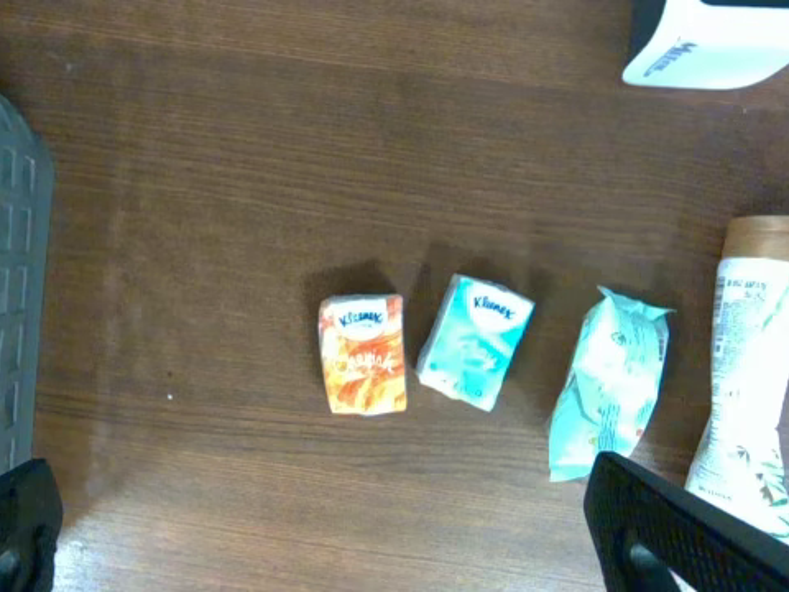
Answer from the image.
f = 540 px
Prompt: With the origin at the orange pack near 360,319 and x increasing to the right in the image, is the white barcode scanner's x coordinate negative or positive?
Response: positive

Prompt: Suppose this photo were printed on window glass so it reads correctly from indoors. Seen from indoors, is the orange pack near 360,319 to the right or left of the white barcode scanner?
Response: left

